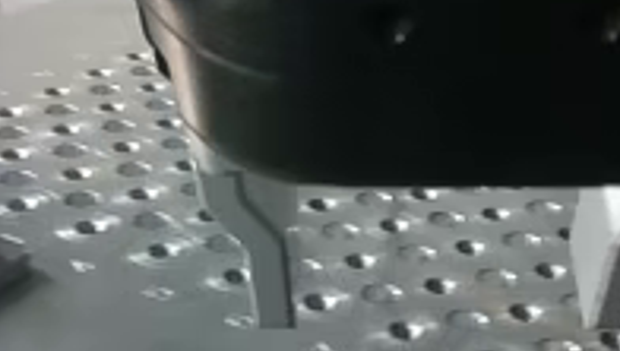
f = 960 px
**Which of these is closer to the viewer: the surface at [229, 241] or the surface at [121, 317]?**
The surface at [121, 317]

**Does the surface at [561, 295] sit beyond the 0.4 m mark from the camera? Return a boolean.**
False

**Guess how far the surface at [378, 270] is from the lens. I need it in m.**
Roughly 0.217 m

**Ranking the surface at [403, 226] and the surface at [128, 74] by distance from the camera, which comes out farther?**
The surface at [128, 74]

**What's the length of the vector from the surface at [128, 74] to the surface at [121, 317]? I need it in m.**
Roughly 0.137 m

**What's the camera's distance to the surface at [381, 273]? I need it in m.**
Roughly 0.215 m

